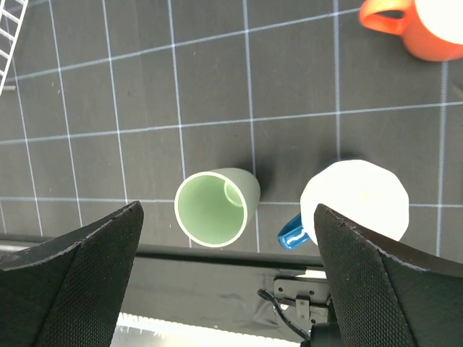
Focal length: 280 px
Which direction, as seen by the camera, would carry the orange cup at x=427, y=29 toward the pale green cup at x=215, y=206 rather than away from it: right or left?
Left.
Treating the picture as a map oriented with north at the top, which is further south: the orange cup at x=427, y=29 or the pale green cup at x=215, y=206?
The pale green cup.
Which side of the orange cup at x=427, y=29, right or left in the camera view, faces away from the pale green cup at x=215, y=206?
Right.
